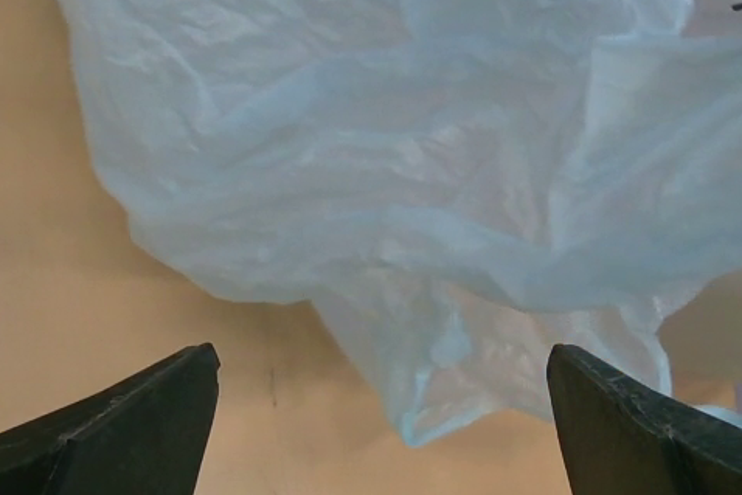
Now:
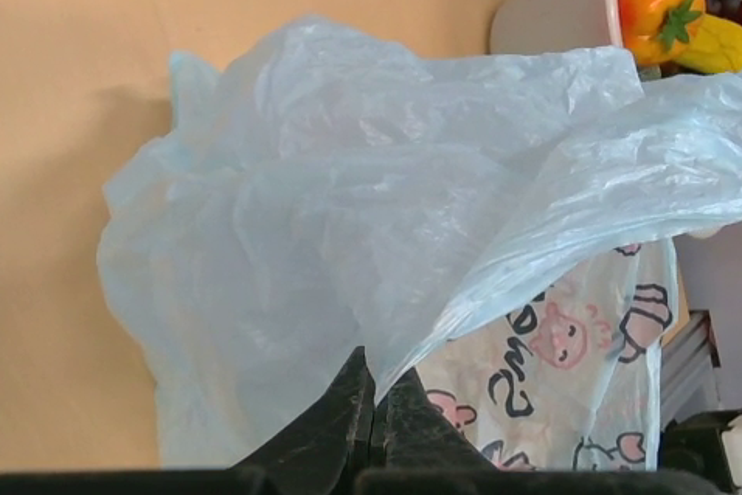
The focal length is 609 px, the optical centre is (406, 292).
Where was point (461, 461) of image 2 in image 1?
on the gripper
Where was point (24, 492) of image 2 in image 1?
on the gripper
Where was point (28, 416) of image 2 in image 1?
out of view
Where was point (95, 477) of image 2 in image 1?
on the gripper
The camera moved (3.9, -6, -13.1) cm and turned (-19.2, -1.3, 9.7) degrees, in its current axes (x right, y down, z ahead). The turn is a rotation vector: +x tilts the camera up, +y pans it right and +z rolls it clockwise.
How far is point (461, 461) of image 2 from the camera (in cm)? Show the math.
In image 1: it moves with the camera, so can't triangulate
Depth ≈ 8.0 cm
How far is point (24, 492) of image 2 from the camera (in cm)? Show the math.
In image 1: it moves with the camera, so can't triangulate
Depth ≈ 3.4 cm
